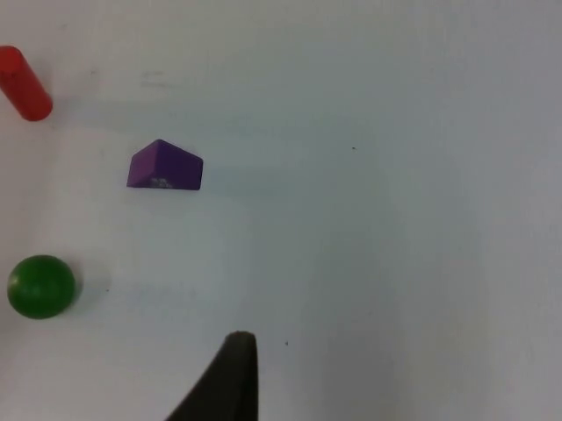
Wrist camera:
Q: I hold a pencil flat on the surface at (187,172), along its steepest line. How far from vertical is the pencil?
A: 39 degrees
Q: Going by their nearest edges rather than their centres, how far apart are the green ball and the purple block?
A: 80 mm
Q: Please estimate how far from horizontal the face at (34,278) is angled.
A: 13 degrees
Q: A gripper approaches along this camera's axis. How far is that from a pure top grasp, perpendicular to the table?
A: 25 degrees
